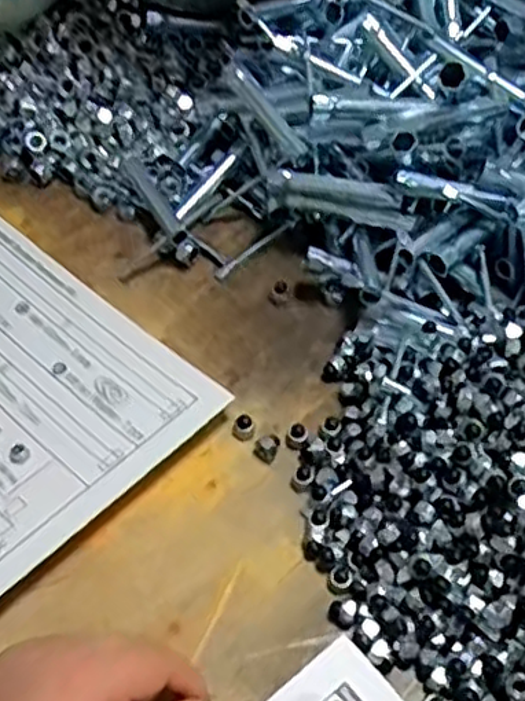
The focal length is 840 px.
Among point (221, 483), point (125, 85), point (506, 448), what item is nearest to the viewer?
point (506, 448)

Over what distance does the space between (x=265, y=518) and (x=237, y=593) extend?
0.046m

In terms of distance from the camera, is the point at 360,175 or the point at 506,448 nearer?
the point at 506,448

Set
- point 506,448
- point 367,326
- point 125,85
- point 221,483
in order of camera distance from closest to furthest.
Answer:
1. point 506,448
2. point 221,483
3. point 367,326
4. point 125,85

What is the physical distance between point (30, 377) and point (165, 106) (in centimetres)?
24.2

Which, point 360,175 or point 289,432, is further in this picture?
point 360,175

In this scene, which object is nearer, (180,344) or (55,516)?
(55,516)

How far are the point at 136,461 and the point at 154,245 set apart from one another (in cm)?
17.4

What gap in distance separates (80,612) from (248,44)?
0.404 m

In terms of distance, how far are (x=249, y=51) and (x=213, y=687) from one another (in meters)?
0.440

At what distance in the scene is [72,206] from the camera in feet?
2.032

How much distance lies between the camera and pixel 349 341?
0.531m

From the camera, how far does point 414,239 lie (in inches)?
20.80

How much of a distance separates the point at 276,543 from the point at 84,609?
11.0cm

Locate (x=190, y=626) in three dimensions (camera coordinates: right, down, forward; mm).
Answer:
(-38, 146, 434)

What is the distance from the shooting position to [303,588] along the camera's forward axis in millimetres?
443

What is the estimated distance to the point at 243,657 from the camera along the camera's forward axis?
422mm

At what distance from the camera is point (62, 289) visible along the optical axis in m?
0.552

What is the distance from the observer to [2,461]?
0.475m

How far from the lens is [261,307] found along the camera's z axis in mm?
561

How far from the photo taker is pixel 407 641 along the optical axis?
417 mm

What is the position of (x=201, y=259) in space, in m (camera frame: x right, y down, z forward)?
(-0.042, -0.063, 0.581)

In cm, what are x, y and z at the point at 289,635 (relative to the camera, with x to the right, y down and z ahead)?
(1.4, 14.9, 42.9)
